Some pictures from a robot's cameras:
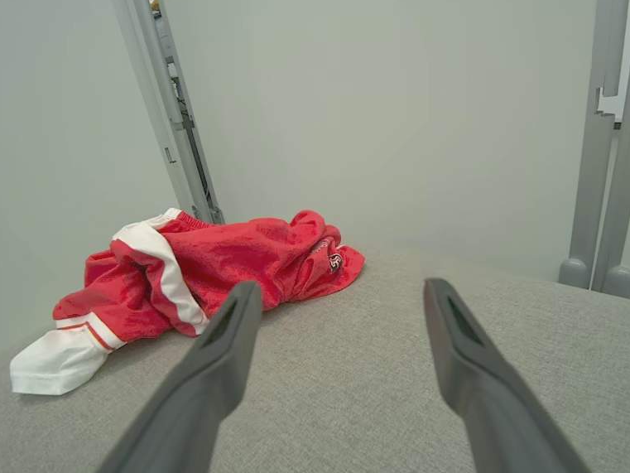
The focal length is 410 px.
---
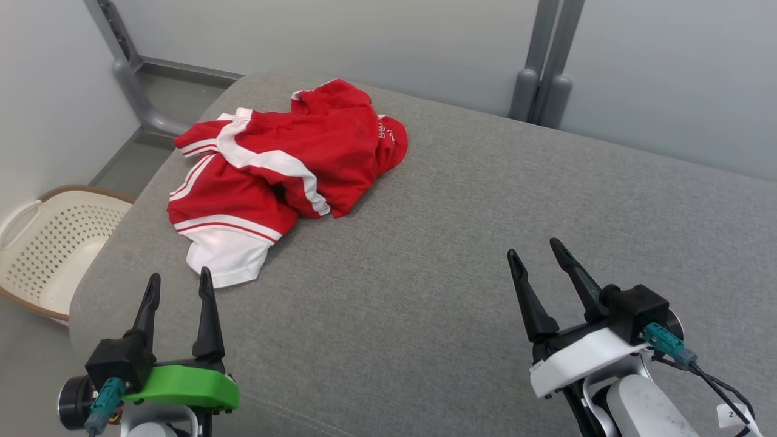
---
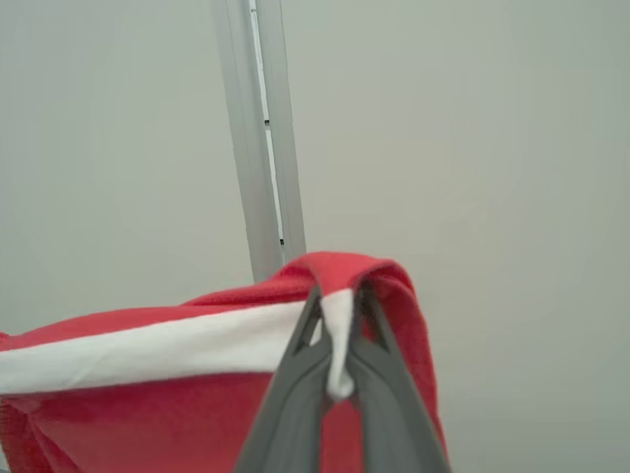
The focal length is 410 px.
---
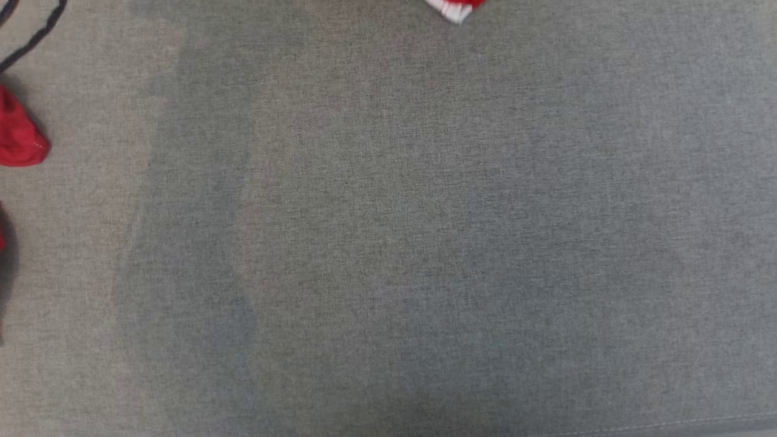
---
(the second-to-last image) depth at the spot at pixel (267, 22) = 44.9 centimeters
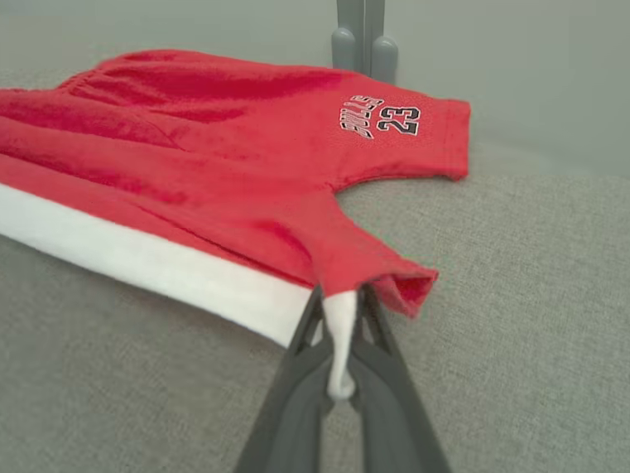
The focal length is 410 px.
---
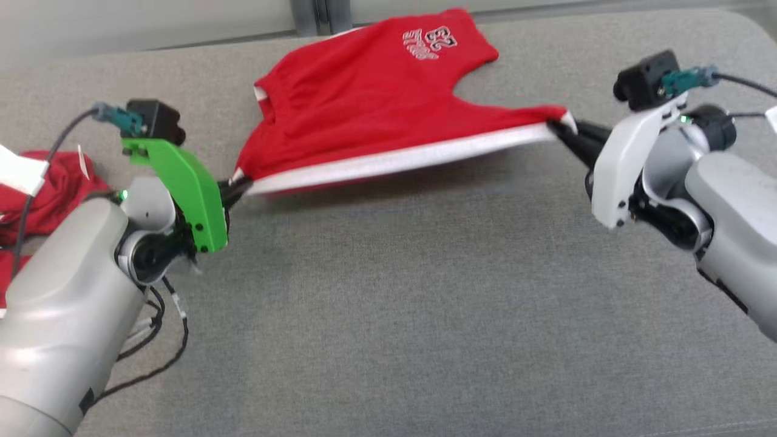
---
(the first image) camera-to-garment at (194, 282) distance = 38.7 centimeters
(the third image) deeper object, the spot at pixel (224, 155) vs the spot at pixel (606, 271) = The spot at pixel (224, 155)
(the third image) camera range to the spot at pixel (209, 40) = 47.9 centimeters
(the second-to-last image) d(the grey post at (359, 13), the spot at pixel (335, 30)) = 4.9 centimeters
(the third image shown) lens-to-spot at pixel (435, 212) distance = 43.1 centimeters
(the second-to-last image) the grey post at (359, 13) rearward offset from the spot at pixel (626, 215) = 34.5 centimeters
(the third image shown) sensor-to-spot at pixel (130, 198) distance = 57.9 centimeters
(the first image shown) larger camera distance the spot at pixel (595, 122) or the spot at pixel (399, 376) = The spot at pixel (595, 122)
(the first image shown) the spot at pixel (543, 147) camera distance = 63.9 centimeters
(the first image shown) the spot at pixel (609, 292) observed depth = 64.0 centimeters
